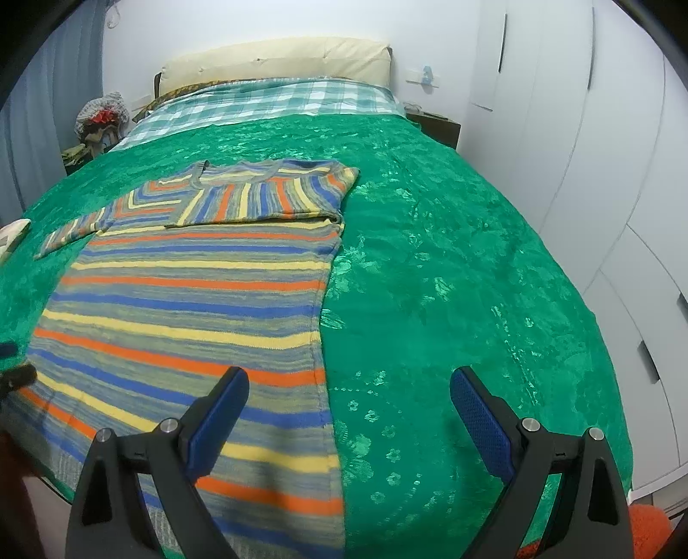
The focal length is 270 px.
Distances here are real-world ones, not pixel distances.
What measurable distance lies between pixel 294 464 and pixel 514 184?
5.234ft

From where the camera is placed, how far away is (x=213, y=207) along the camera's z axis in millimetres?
315

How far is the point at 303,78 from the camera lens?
1218 mm

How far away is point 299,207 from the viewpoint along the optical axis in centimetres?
31.6

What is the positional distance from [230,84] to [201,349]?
1.752 metres

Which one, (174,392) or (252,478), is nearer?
(252,478)

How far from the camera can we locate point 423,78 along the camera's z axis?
4.559ft

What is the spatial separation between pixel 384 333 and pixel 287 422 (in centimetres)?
9.4

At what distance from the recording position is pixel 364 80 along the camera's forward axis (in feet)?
4.125

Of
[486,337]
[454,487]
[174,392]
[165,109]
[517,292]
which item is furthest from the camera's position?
[165,109]

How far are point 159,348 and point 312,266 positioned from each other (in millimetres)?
152

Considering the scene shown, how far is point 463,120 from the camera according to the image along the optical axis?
160.8 centimetres

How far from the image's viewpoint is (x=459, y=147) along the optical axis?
1.740 m

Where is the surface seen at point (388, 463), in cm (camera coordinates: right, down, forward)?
(2.3, 9.6, 12.8)

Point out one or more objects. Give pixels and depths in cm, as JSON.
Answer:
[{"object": "green patterned bedspread", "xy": [452, 275], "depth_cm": 24.3}]

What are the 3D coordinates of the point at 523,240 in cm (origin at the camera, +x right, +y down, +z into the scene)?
(23.3, -7.1, 28.8)

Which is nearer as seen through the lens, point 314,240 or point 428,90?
point 314,240

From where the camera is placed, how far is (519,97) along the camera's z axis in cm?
93.1
